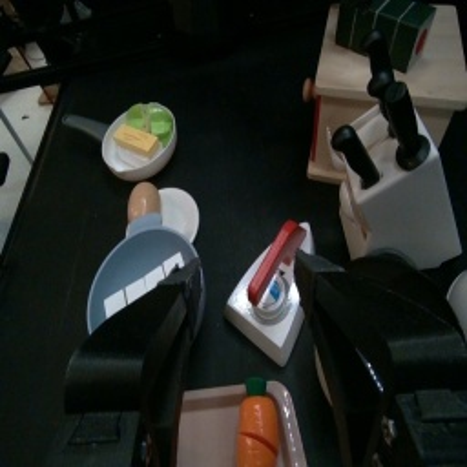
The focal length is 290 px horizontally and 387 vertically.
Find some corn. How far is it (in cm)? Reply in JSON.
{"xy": [135, 134], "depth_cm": 47.6}
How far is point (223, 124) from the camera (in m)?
0.52
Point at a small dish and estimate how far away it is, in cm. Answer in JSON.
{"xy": [181, 214], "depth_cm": 41.7}
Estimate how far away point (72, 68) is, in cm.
66.5
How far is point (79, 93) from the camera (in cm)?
62.5
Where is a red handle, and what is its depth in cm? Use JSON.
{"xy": [272, 263], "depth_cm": 27.1}
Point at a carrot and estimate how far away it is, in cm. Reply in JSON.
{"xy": [259, 429], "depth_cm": 24.2}
